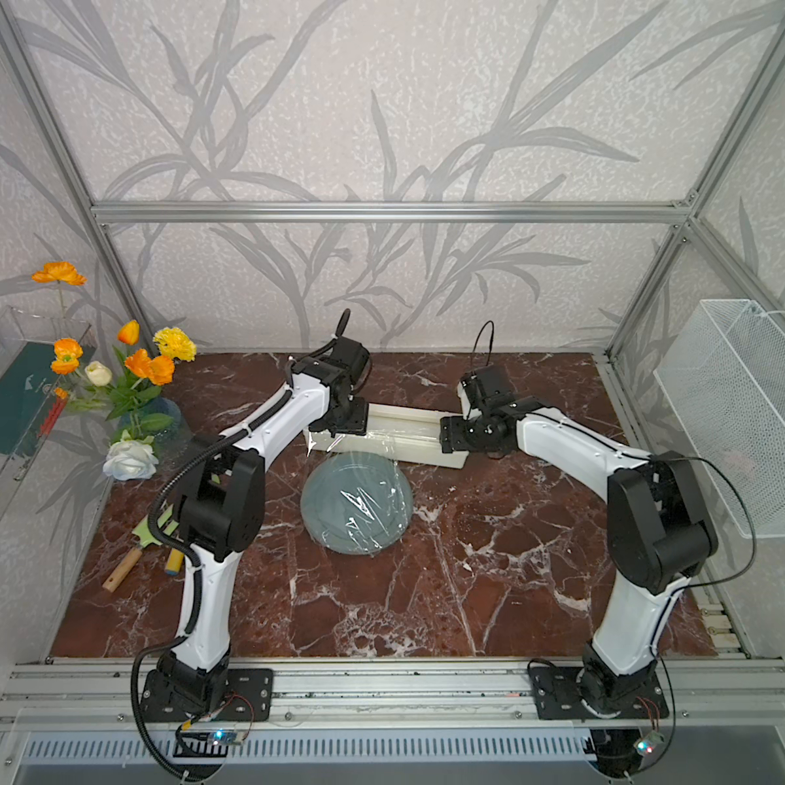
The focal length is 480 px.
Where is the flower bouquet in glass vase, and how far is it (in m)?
(135, 397), 0.854 m
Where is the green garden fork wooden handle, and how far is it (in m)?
(129, 559), 0.880 m
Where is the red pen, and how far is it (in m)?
(55, 412), 0.708 m
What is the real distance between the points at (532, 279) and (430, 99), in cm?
46.7
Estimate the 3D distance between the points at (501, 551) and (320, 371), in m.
0.496
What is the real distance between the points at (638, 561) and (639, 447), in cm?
66.6
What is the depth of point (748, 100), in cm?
80.5
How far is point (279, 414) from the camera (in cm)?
62.1
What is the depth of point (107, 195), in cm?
95.0
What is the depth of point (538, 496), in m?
0.975
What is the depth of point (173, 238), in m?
1.021
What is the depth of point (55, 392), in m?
0.682
